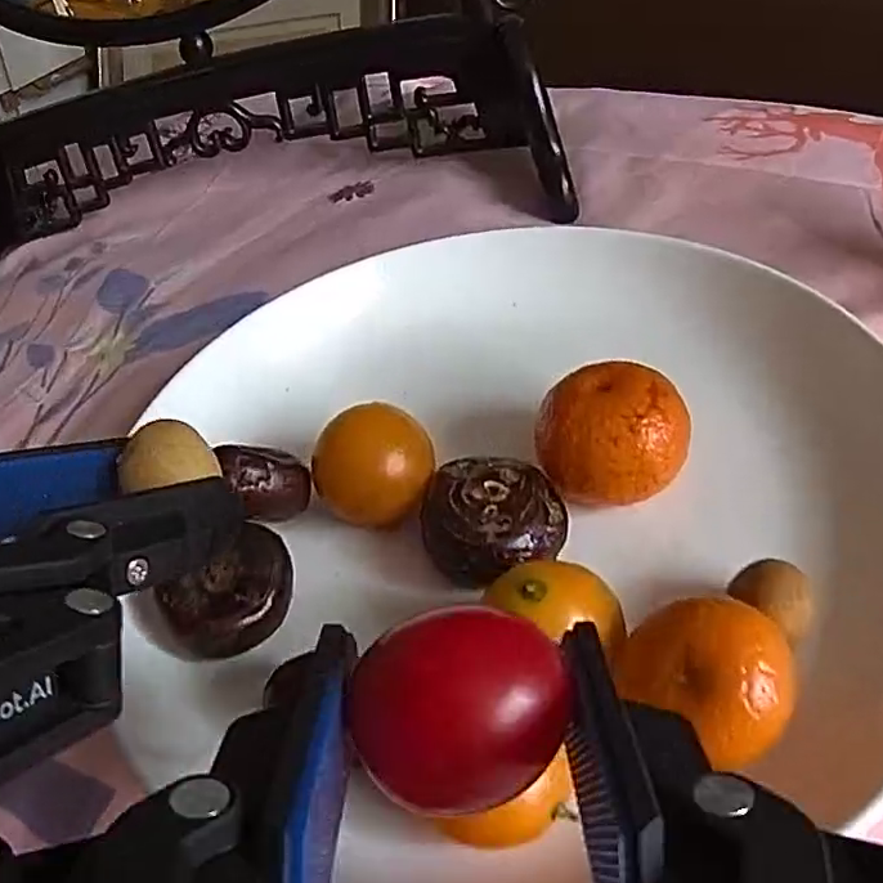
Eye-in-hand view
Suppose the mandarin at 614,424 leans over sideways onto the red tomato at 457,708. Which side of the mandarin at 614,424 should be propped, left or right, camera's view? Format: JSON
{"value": "left"}
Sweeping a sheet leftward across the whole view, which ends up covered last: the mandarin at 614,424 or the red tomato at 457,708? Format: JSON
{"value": "the red tomato"}
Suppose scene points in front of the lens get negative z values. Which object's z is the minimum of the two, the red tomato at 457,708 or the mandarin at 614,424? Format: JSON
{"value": "the mandarin"}
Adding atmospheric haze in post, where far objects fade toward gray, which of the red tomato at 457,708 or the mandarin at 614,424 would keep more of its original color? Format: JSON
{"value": "the red tomato"}
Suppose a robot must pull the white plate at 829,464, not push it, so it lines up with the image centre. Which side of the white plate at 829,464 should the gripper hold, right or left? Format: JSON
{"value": "left"}
